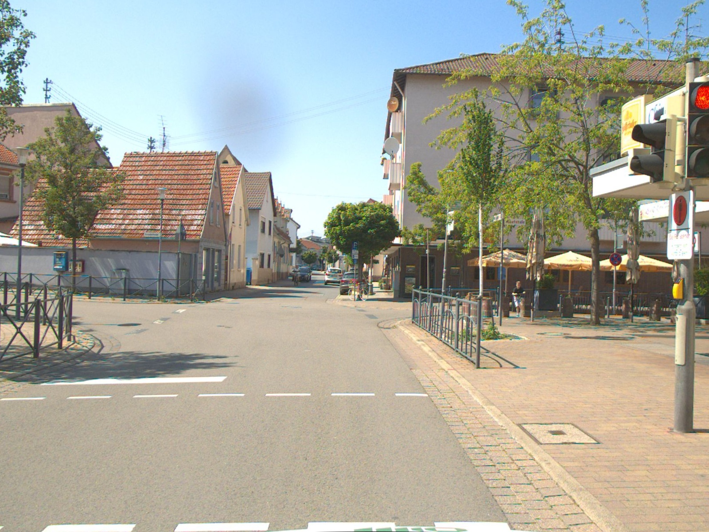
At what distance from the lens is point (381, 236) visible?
3752cm

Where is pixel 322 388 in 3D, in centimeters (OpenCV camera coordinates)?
(-39, 143, 880)

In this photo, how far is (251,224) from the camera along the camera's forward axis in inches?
2264

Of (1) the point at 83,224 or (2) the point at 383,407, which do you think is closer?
(2) the point at 383,407

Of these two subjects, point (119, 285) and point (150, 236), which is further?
point (119, 285)

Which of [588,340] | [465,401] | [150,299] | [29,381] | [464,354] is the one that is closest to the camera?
[465,401]

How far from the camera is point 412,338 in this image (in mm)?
16083

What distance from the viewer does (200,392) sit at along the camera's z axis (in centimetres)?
853

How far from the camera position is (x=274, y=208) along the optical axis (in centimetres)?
6539

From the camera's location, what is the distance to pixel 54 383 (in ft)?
31.3

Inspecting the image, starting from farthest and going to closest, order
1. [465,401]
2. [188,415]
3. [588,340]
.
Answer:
1. [588,340]
2. [465,401]
3. [188,415]

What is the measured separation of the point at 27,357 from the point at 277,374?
4815 millimetres

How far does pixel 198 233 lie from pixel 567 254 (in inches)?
738

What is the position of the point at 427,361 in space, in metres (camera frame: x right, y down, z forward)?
(1.22, 1.52, 11.96)

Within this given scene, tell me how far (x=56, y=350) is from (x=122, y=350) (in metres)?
1.45

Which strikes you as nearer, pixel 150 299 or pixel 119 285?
pixel 150 299

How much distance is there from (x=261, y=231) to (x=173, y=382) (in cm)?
4913

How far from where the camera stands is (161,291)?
110 feet

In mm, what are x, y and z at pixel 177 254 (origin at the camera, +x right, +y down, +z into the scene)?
(-8175, -514, 33315)

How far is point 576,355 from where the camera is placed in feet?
39.1

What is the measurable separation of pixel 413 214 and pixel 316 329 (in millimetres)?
22812

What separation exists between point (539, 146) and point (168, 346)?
35.6 feet

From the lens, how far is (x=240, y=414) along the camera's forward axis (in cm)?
719
